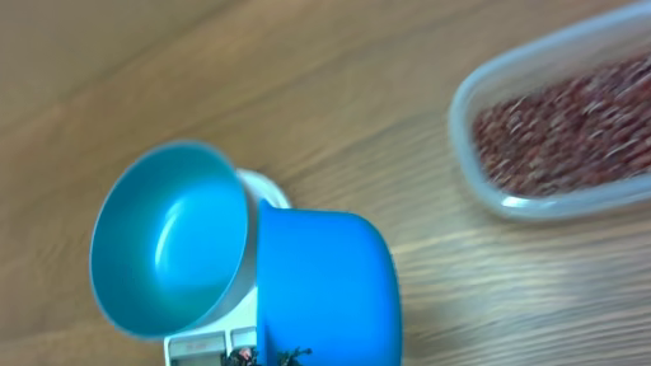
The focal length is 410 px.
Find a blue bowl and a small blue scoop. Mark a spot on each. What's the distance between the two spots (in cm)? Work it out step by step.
Blue bowl: pixel (171, 230), depth: about 42.0 cm
Small blue scoop: pixel (329, 310), depth: about 9.7 cm
Difference in the image plane: about 11.8 cm
Depth difference = 42.0 - 9.7 = 32.3 cm
Distance = sqrt(difference in the image plane^2 + depth difference^2) = sqrt(11.8^2 + 32.3^2) = 34.4 cm
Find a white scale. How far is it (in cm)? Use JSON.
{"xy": [198, 347], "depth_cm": 39.4}
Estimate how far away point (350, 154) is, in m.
0.400
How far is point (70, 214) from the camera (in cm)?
57.4
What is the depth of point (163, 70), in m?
0.565
